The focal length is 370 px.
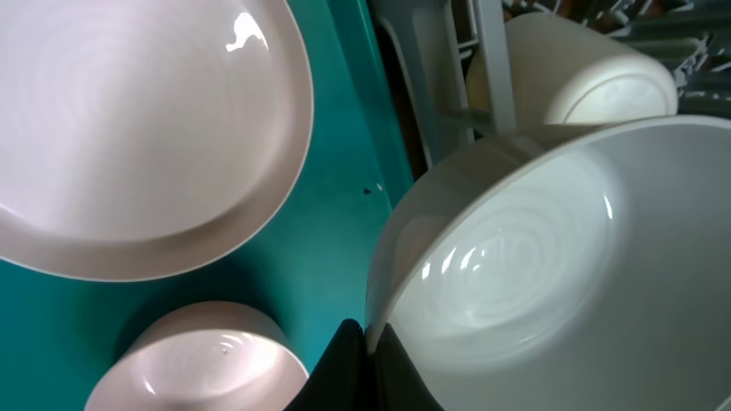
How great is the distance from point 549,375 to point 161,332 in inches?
7.39

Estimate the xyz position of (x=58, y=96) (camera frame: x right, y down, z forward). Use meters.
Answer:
(-0.147, -0.053, 0.176)

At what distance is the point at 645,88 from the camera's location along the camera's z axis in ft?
0.464

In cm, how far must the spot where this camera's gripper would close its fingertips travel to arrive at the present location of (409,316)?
3.7

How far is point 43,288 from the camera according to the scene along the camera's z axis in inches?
8.12

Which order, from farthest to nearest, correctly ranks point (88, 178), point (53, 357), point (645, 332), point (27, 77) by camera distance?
point (53, 357), point (88, 178), point (27, 77), point (645, 332)

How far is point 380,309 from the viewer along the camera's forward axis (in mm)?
80

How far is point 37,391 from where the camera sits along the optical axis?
224 millimetres

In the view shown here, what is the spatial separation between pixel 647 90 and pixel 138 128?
23.1cm

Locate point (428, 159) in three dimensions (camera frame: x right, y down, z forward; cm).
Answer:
(3.5, -2.7, 20.9)

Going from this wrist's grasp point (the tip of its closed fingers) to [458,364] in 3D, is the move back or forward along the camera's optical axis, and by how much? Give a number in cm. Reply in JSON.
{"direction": "forward", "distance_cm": 4.4}

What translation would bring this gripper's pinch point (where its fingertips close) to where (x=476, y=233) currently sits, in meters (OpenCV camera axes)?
(0.038, -0.025, 0.028)

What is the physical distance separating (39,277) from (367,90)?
211 millimetres

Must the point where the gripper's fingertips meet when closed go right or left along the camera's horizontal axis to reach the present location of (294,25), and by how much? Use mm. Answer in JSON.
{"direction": "left", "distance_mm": 34}

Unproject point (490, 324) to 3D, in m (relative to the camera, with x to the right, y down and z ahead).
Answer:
(0.047, 0.045, 0.140)

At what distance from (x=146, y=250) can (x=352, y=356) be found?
0.586 feet

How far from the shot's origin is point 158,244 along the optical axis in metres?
0.207

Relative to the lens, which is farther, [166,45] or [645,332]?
[166,45]

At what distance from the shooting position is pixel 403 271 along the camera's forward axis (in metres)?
0.079

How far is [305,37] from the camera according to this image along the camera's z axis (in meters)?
0.201

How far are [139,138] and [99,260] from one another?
0.224ft

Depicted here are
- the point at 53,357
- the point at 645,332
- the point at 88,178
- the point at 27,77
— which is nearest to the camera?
the point at 645,332

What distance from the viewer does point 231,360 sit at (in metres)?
0.253

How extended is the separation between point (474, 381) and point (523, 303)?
35 mm

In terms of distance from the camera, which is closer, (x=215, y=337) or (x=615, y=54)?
(x=615, y=54)

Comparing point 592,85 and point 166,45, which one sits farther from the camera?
point 166,45

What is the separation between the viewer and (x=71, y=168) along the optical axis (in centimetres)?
18.7
